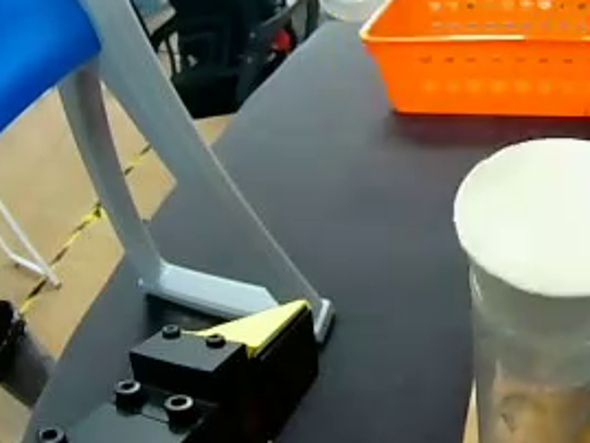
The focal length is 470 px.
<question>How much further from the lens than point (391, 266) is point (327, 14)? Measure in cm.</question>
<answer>approx. 133.8 centimetres</answer>
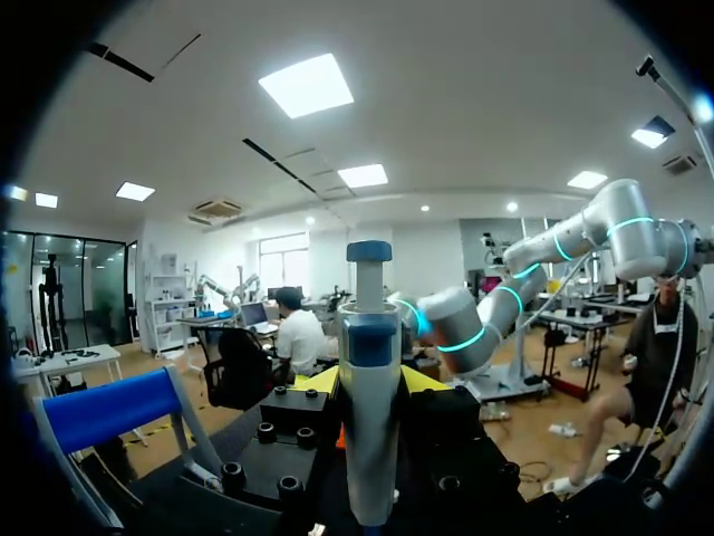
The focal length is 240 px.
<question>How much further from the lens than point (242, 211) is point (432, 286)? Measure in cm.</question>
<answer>approx. 127.9 centimetres</answer>
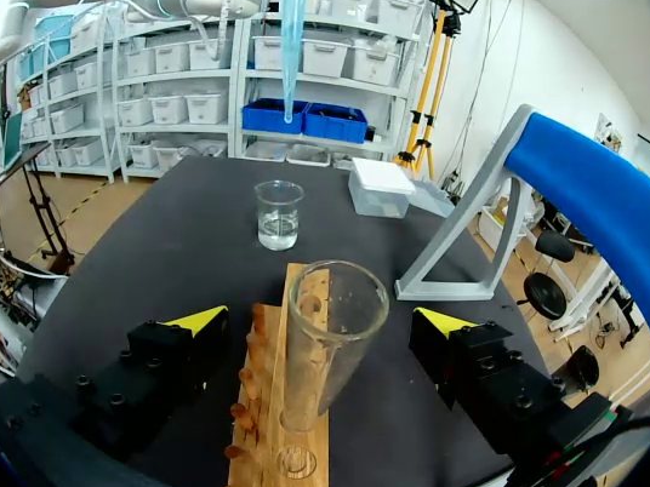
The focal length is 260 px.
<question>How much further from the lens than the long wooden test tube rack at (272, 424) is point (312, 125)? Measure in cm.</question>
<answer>approx. 140.6 centimetres</answer>
